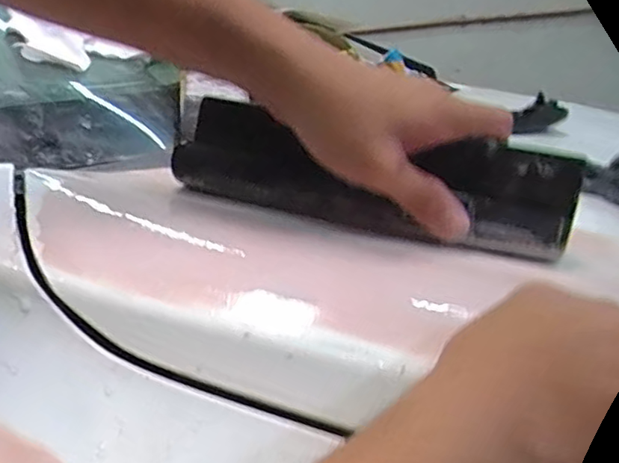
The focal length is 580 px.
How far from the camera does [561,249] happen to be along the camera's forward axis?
32.1 centimetres

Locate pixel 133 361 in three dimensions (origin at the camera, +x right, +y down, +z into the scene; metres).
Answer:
(-0.080, 0.059, 0.264)

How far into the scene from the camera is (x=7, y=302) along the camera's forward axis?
28.4 centimetres

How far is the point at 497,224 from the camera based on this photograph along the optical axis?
0.32 metres

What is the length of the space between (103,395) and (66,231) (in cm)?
15.1

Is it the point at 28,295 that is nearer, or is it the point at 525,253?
the point at 28,295

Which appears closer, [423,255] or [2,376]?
[2,376]

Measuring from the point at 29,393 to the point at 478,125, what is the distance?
0.865ft

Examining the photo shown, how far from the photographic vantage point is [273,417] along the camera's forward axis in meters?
0.24

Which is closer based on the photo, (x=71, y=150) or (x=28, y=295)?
(x=28, y=295)

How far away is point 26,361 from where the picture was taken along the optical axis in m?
0.28

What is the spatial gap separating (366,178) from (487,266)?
0.08 m

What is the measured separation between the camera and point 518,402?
18.6 cm

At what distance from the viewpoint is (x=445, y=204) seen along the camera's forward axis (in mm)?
317

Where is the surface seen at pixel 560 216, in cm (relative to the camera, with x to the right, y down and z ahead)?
(13.6, -0.8, 31.7)

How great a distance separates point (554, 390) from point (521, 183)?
0.16 meters

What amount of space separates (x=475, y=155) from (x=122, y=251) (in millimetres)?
221

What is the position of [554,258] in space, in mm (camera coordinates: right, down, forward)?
(136, 15, 322)

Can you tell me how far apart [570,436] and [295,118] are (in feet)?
0.65

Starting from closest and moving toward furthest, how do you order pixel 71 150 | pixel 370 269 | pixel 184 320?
pixel 184 320
pixel 370 269
pixel 71 150

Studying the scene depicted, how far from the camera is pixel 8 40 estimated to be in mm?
578

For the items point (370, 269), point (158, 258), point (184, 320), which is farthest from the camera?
point (158, 258)

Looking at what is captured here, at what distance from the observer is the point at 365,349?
24.9 centimetres
